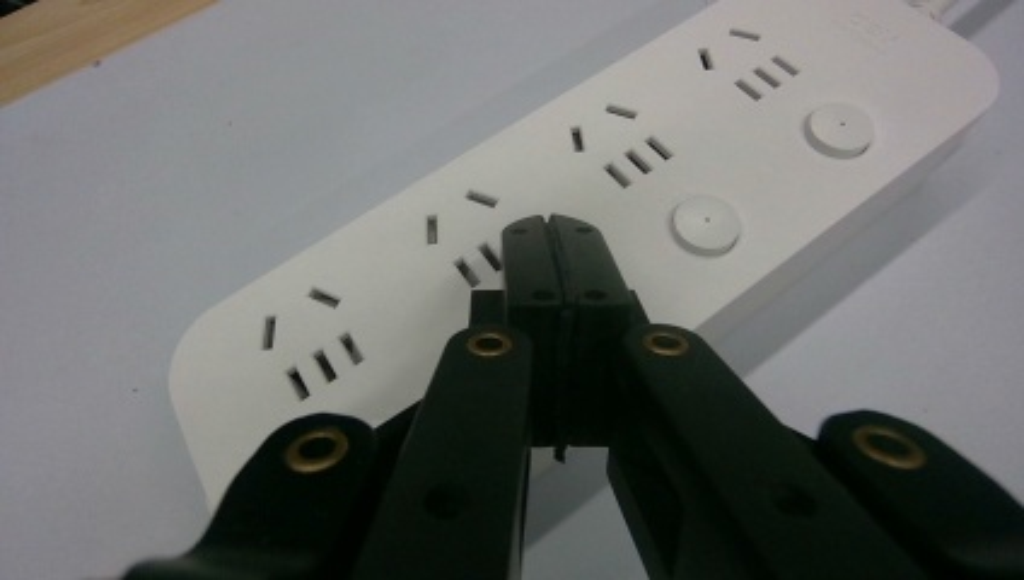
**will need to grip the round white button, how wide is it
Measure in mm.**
approximately 15 mm

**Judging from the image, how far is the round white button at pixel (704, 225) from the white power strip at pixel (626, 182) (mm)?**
approximately 21 mm

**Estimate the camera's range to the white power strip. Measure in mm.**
approximately 122 mm

